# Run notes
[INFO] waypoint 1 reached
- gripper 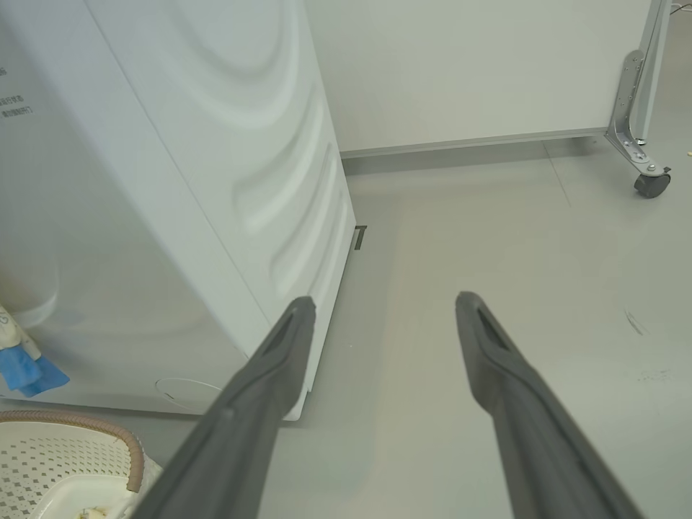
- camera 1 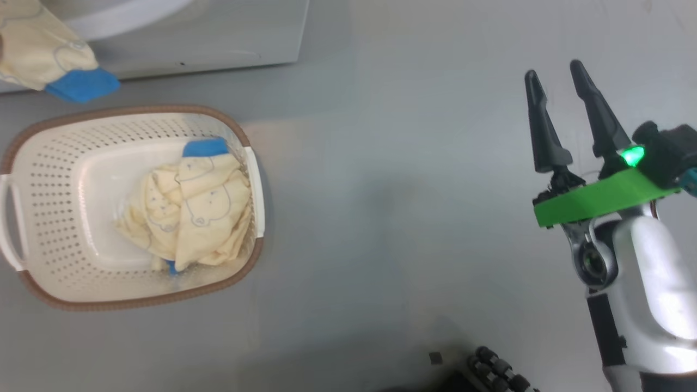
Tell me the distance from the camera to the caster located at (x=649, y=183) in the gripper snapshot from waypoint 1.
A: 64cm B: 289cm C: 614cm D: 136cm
A
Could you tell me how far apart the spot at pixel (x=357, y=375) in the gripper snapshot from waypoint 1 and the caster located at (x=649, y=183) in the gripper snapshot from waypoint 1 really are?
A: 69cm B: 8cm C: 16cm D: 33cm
A
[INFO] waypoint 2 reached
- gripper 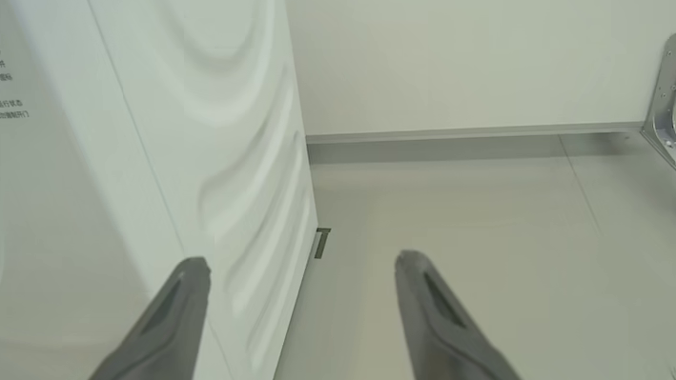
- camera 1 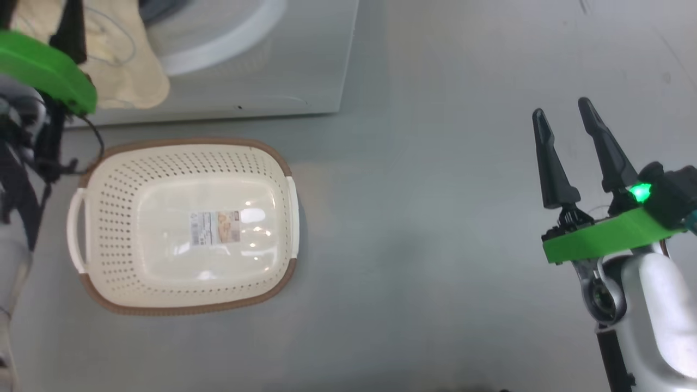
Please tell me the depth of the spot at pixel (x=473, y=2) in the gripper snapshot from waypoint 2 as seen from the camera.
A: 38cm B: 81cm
B
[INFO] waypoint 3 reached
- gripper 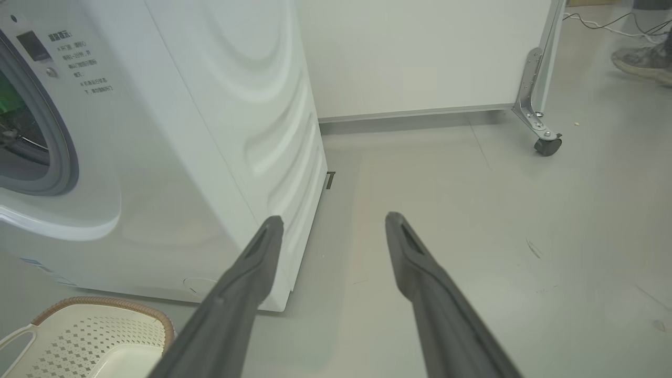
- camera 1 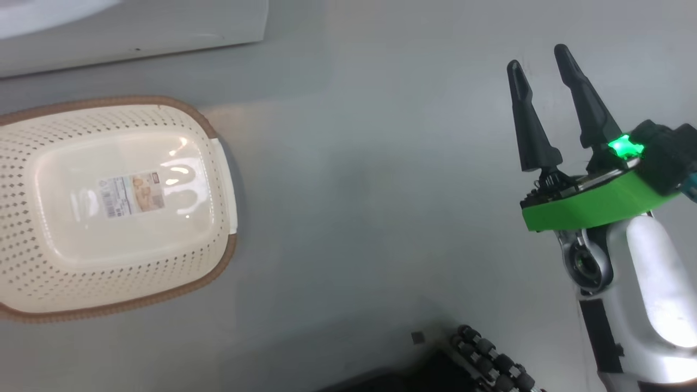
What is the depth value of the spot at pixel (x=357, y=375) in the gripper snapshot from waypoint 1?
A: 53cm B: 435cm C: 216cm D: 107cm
A
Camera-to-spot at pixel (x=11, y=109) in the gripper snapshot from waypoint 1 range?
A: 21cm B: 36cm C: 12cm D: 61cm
A
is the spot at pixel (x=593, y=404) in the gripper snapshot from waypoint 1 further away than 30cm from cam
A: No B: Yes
B
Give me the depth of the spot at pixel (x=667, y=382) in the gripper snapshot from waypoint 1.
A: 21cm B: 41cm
B
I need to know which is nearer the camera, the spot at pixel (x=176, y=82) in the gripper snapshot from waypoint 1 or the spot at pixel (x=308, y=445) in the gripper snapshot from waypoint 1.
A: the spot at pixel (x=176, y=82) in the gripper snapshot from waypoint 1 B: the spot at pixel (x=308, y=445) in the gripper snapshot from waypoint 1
A
